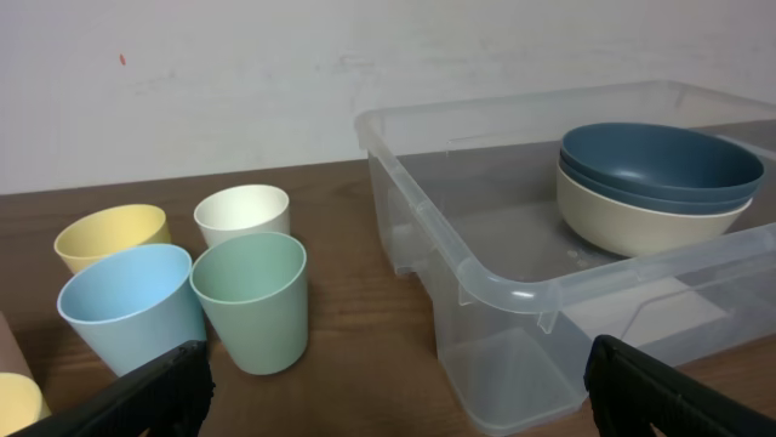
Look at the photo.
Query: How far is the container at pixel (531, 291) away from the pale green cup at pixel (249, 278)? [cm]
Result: 22.5 centimeters
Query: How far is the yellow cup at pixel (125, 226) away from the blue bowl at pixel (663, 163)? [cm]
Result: 53.1 centimeters
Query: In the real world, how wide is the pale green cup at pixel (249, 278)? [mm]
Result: 68 millimeters
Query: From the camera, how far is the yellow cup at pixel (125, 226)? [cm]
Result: 33.6 centimeters
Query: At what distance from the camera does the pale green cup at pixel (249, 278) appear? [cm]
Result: 31.0 centimeters
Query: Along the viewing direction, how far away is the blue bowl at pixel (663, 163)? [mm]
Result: 418 millimeters
